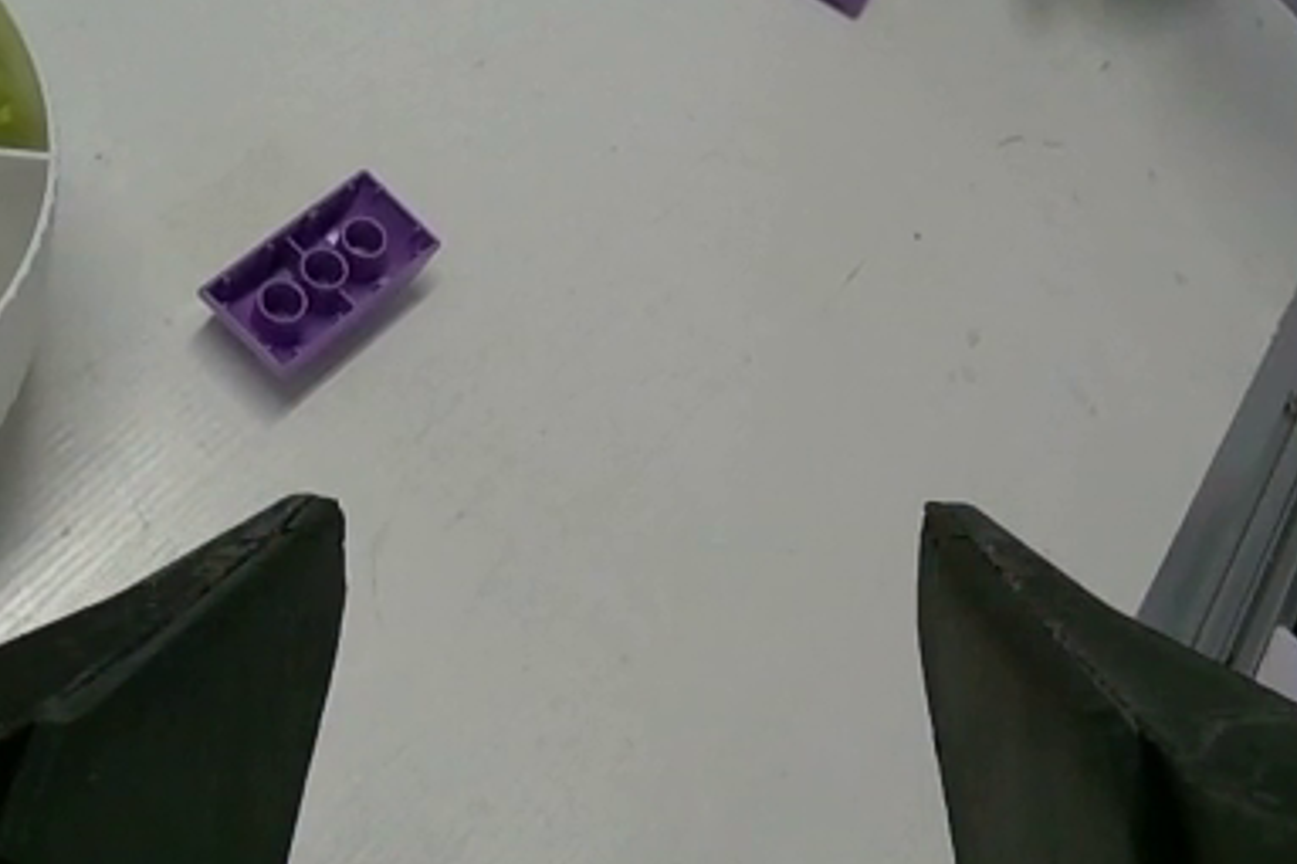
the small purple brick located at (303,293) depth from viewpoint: 36.4 cm.
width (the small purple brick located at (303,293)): 3.4 cm.
